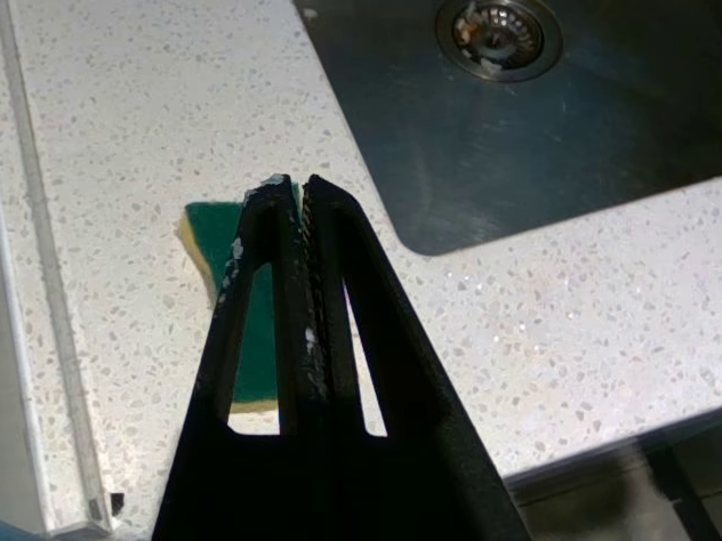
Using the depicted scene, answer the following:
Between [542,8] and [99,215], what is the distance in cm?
53.1

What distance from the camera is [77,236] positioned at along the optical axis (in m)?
0.328

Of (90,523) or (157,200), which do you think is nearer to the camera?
(90,523)

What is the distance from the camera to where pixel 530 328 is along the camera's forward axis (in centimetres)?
33.8

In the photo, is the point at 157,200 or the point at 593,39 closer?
the point at 157,200

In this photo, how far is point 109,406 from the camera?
0.981ft

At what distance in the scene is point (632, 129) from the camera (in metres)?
0.675

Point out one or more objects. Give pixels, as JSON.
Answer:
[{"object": "sponge", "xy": [211, 240]}]

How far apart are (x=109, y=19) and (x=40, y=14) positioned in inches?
1.44

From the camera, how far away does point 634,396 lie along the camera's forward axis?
0.333 m

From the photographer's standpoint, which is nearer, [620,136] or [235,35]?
[235,35]

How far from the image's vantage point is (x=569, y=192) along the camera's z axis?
640mm

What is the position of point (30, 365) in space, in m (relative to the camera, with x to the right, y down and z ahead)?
(-0.132, 0.039, 0.281)

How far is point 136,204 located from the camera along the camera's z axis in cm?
33.9

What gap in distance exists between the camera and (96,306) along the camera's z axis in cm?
31.6

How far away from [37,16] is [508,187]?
0.399 m

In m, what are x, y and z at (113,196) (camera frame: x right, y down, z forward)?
(-0.118, -0.035, 0.338)

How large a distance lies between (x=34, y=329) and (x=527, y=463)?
0.674 feet
